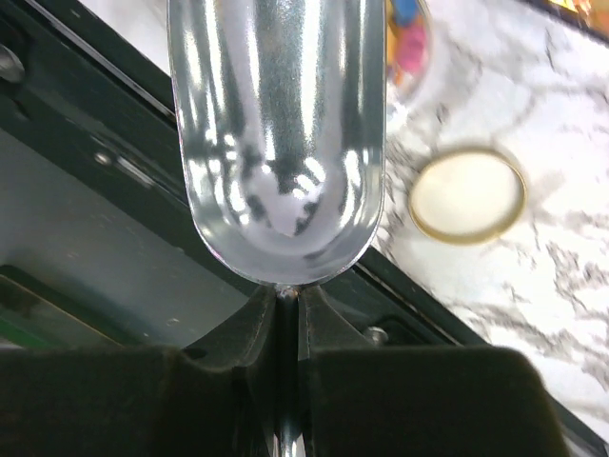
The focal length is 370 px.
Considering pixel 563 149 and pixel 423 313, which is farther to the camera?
pixel 423 313

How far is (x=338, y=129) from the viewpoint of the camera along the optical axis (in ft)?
0.357

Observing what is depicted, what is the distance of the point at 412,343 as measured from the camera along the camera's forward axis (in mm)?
417

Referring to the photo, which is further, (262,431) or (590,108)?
(590,108)

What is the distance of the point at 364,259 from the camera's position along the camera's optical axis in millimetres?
364

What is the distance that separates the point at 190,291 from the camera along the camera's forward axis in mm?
452

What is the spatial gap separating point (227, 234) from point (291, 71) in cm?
5.2

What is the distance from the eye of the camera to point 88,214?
40.3cm

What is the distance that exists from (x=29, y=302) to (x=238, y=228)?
0.547m

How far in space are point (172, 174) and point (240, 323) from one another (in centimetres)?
28.7

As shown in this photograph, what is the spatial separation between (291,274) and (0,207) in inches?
18.54

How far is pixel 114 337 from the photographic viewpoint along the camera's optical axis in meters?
0.531

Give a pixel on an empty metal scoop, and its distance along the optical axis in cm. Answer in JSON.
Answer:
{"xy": [276, 132], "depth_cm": 11.0}

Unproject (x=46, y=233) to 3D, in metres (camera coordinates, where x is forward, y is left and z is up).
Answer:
(0.440, 0.311, -0.004)

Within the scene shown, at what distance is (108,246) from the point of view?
0.430 meters

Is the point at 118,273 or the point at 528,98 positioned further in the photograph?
the point at 118,273

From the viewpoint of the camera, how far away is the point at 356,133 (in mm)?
110

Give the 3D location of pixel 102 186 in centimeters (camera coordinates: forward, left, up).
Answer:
(37.1, 20.5, 4.4)
